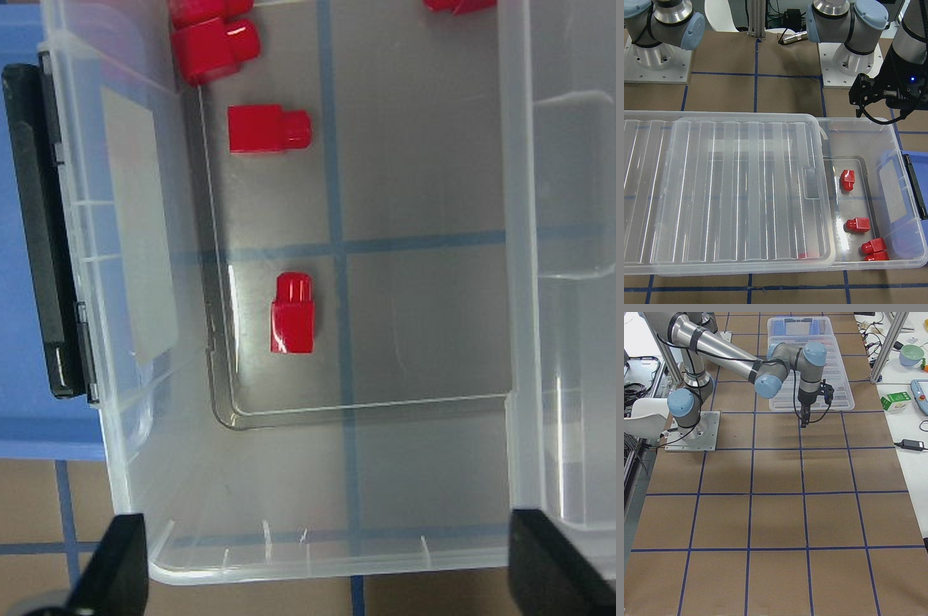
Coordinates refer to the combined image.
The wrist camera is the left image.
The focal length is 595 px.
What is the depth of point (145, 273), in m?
0.347
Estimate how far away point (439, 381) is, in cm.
46.8
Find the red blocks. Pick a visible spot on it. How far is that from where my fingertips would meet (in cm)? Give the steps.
Where the fingertips would meet: at (324, 523), depth ≈ 16.0 cm
Red blocks: at (294, 312), depth ≈ 43.1 cm
Forward = object depth - fingertip depth = 43.1 - 16.0 = 27.1 cm
Right of the fingertips ≈ -0.1 cm
Down from the fingertips ≈ -5.6 cm
Straight-line distance = √(forward² + right² + down²) = √(27.1² + (-0.1)² + (-5.6)²) = 27.7 cm
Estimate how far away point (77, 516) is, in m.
0.500
